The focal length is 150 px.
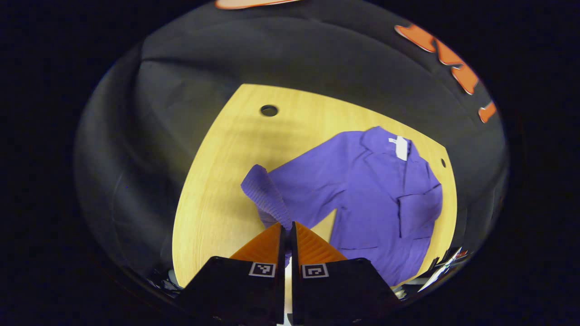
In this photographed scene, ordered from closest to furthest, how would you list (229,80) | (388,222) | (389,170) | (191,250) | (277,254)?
(277,254), (191,250), (388,222), (389,170), (229,80)

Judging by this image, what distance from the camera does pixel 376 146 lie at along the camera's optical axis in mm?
379

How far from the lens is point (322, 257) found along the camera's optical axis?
0.079 meters

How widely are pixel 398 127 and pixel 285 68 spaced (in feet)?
1.638

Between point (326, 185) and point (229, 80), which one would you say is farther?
point (229, 80)

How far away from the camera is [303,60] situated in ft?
1.032

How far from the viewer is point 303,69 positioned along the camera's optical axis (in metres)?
0.356

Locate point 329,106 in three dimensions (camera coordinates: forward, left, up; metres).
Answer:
(0.441, -0.138, 0.233)

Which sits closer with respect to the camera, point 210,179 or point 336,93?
point 210,179

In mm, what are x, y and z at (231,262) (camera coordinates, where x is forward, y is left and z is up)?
(64, 34, -66)

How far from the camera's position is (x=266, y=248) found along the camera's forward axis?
0.092 m

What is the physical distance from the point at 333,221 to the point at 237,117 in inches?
15.72

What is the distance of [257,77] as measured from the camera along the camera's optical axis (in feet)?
1.373

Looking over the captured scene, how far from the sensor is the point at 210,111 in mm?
569

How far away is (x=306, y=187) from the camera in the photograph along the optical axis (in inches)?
12.32

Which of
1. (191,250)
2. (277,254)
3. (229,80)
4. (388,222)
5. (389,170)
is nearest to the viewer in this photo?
(277,254)

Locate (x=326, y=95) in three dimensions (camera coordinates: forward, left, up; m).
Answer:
(0.464, -0.137, 0.298)

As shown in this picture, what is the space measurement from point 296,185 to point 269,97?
341 mm

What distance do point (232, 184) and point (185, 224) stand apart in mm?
162

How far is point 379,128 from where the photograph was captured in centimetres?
41.2

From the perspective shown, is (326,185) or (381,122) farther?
(381,122)

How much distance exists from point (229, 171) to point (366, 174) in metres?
0.333

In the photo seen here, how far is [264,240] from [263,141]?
29.0 centimetres
